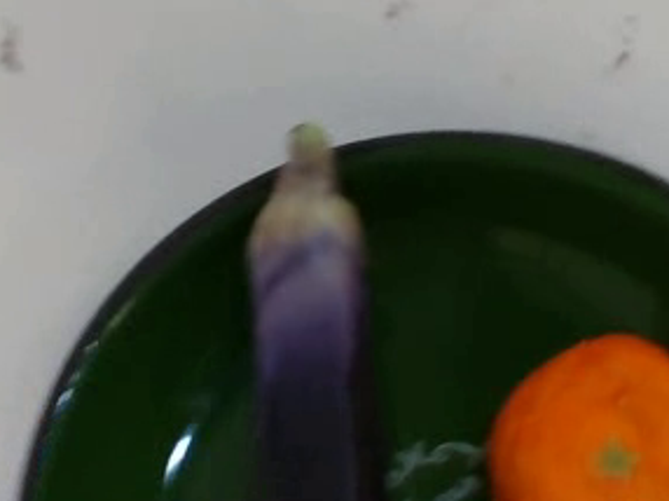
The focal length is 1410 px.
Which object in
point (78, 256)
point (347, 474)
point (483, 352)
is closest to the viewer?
point (347, 474)

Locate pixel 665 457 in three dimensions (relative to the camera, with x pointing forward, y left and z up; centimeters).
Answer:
(32.9, -7.6, -4.8)

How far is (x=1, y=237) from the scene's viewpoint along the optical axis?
0.439 m

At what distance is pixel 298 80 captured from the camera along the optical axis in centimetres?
43.5

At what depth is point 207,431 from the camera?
39.9 centimetres

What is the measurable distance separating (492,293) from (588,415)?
6.7cm

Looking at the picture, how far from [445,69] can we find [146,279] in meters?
0.112

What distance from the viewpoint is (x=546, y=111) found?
1.364ft

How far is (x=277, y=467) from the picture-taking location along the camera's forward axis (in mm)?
358

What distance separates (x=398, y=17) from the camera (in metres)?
0.435

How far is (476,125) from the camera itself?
1.373 feet

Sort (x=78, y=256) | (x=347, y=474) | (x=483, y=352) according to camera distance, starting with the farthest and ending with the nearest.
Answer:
(x=78, y=256)
(x=483, y=352)
(x=347, y=474)

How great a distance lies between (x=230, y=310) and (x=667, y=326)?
12.0cm

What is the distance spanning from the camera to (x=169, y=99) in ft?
1.450

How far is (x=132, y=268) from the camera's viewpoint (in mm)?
392

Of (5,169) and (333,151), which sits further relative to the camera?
(5,169)

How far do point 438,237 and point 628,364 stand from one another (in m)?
0.079

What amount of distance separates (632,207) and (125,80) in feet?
0.551

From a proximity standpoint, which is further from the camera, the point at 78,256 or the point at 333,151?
the point at 78,256

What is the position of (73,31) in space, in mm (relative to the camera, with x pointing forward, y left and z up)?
(457, 84, 70)

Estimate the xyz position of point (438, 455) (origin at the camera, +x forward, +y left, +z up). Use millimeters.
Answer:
(386, -28, -56)

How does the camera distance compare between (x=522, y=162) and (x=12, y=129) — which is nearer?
(x=522, y=162)

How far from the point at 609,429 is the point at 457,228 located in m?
0.086
